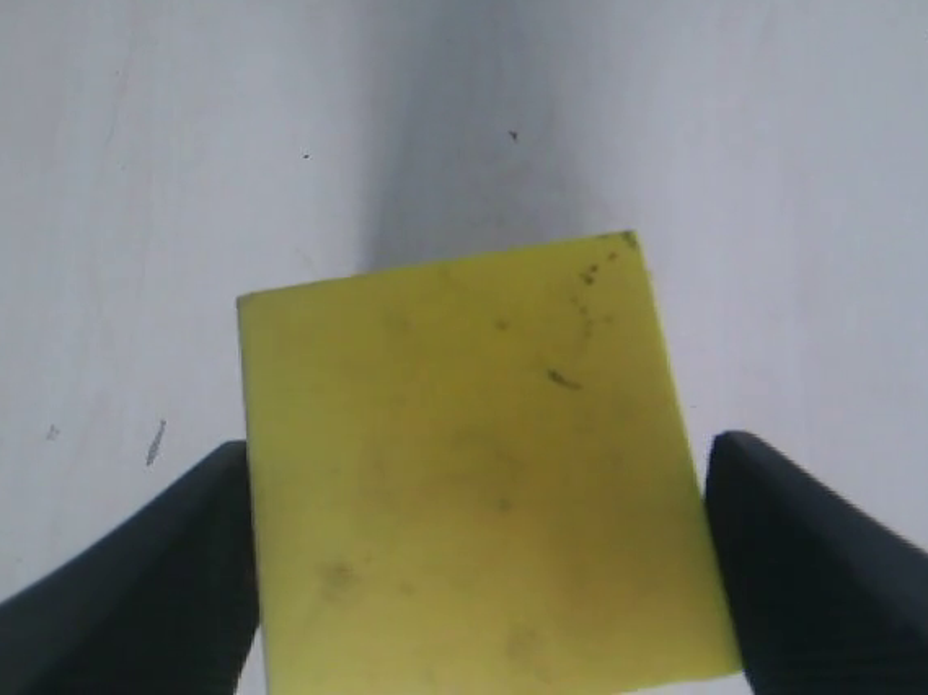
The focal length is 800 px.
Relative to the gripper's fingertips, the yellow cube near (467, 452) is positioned 0.003 metres to the left, 0.012 metres up and 0.006 metres back.
